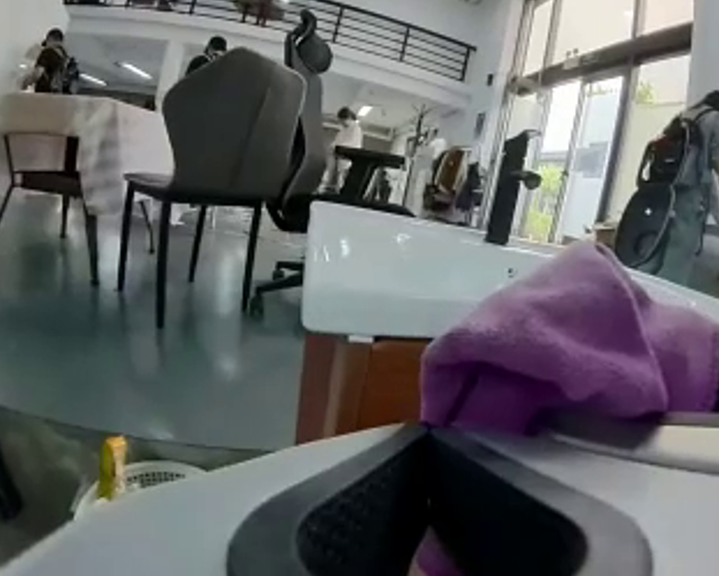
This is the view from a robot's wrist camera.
distance camera to the surface at (599, 31): 9.7 feet
distance camera to the surface at (380, 133): 23.1 feet
distance camera to the surface at (579, 45): 10.9 feet
distance camera to the surface at (655, 123): 7.9 feet
distance camera to the surface at (676, 253): 4.3 feet
distance camera to the surface at (620, 163): 9.4 feet
